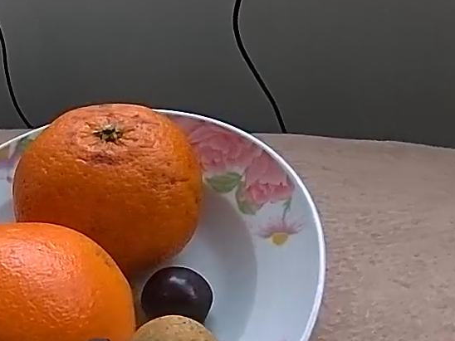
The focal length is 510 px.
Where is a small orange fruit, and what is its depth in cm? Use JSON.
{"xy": [116, 173], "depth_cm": 17.2}
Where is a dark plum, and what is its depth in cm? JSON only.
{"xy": [176, 289], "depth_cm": 17.3}
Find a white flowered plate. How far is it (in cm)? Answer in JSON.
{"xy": [259, 252], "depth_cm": 18.3}
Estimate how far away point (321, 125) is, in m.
0.40
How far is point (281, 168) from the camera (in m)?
0.19
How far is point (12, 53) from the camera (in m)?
0.44
